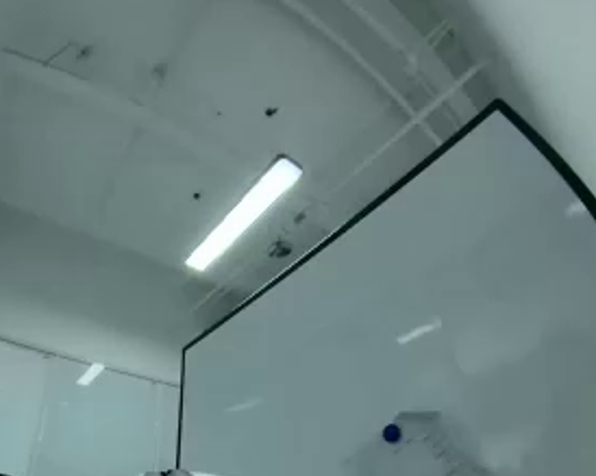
(1) Could you tell me how far apart the point at [290, 427] and the point at [394, 361] really are, in metres? Answer in JSON.
Solution: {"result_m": 0.28}
(2) What's the z-distance of the point at [98, 255] from the camera, in metres? Answer in JSON.
Solution: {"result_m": 3.29}
(3) In the actual world, the point at [140, 427] is how far from the point at [299, 144], in metres? Answer in JSON.
Solution: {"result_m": 3.07}
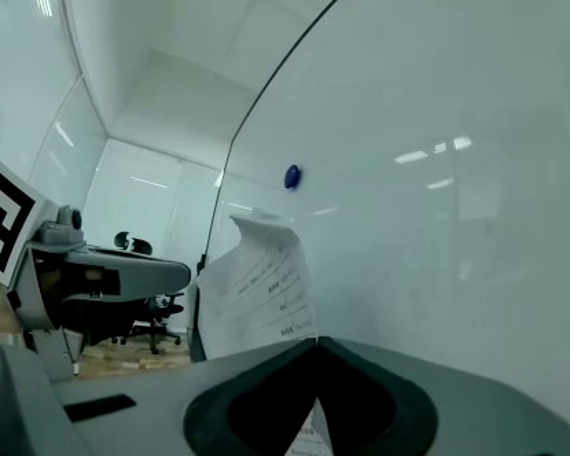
(4) Could you tell me how far apart the point at [195, 256] and the point at [153, 239] really are, in metres? Answer in JSON.
Solution: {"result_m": 0.62}
(5) What's the z-distance of the point at [335, 61] from the camera, in metres? Answer in JSON.
Solution: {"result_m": 0.23}
(6) In the actual world, the point at [202, 190] is how far from the point at [335, 61], in metres? Answer in JSON.
Solution: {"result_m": 3.08}
